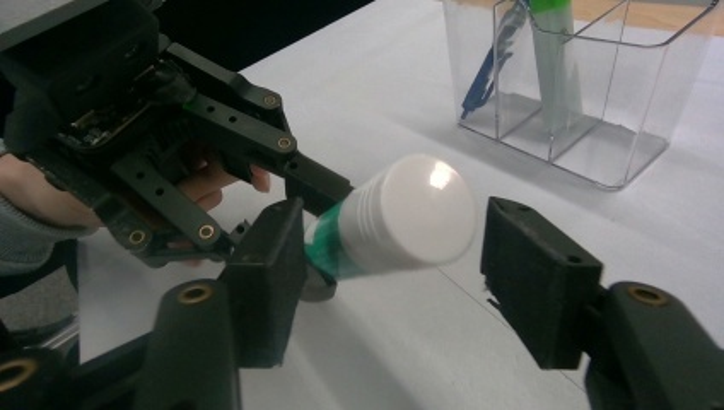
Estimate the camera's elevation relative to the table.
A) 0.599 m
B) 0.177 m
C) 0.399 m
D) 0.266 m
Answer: B
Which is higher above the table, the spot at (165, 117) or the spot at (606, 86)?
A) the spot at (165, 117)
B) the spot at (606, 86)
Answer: A
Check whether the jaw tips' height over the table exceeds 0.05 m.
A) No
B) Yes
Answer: B
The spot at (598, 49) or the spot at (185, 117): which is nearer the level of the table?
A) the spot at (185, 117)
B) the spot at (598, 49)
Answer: B
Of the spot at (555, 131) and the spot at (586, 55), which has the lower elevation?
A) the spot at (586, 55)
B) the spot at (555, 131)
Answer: B
